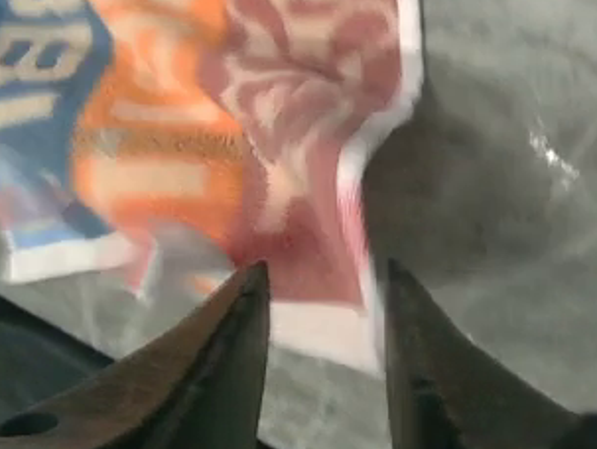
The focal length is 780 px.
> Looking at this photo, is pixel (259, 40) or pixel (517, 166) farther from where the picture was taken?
Pixel (259, 40).
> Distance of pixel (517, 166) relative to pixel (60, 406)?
Roughly 153 millimeters.
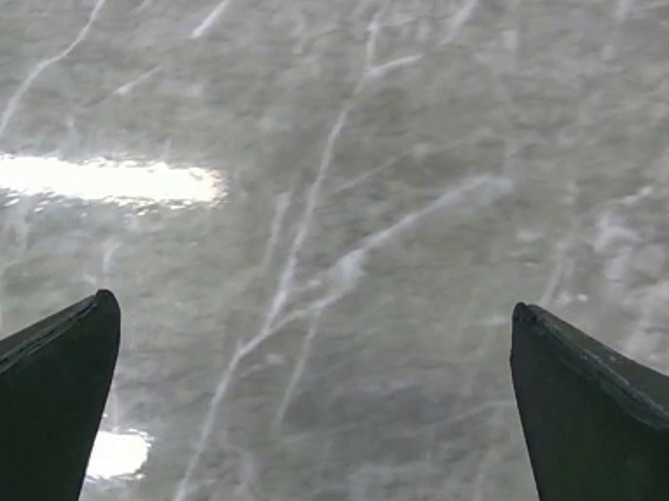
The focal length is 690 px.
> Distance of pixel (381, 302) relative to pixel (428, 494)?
Roughly 96 millimeters.
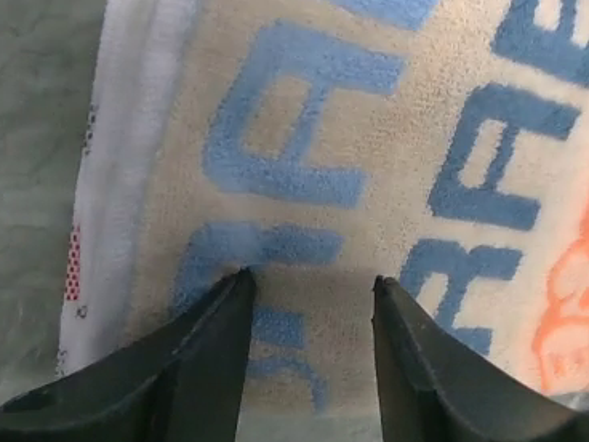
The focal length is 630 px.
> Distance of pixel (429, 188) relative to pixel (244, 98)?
Roughly 55 millimeters.
